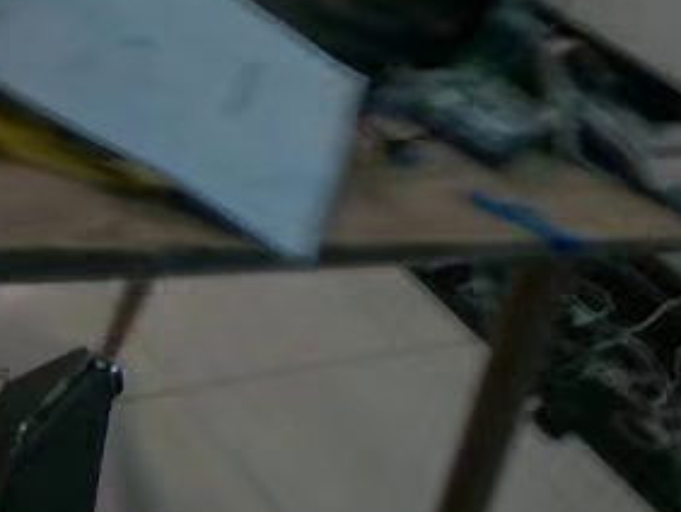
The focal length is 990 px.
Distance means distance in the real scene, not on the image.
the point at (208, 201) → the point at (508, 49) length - 34.8 centimeters
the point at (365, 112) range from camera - 50.7 centimeters
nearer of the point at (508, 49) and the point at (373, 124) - The point at (373, 124)
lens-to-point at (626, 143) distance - 64.1 centimeters
